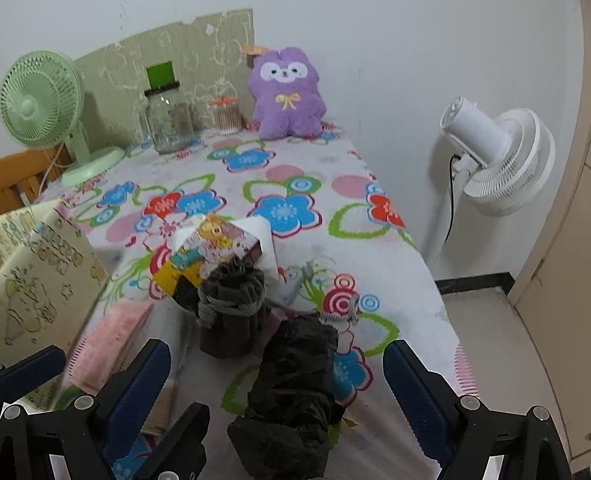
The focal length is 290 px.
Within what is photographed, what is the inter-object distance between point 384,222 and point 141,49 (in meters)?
0.638

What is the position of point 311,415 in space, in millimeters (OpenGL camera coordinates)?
(9, -80, -113)

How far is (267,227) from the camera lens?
0.850ft

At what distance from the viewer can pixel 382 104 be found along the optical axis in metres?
0.615

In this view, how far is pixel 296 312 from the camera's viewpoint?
206 millimetres

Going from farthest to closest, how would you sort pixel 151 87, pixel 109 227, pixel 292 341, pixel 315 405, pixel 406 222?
pixel 406 222, pixel 151 87, pixel 109 227, pixel 292 341, pixel 315 405

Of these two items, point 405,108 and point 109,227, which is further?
point 405,108

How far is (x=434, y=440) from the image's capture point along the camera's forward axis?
0.062 m

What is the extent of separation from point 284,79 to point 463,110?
361 mm

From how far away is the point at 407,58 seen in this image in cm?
54.0

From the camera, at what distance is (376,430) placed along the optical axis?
5.26 inches

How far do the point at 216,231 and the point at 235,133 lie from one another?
42.0cm

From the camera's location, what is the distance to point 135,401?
0.238 ft

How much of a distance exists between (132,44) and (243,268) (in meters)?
0.655

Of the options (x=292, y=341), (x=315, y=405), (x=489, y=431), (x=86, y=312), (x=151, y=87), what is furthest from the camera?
(x=151, y=87)

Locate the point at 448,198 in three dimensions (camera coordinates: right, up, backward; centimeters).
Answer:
(37.4, 10.7, -62.1)

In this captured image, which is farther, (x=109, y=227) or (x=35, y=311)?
(x=109, y=227)

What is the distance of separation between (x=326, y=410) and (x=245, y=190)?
284 millimetres

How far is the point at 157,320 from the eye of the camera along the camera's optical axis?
201 millimetres

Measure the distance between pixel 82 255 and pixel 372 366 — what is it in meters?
0.250

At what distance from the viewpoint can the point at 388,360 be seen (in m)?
0.106

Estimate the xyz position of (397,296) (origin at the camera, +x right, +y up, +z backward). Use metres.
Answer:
(0.082, -0.043, -0.213)

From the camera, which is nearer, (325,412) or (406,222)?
(325,412)
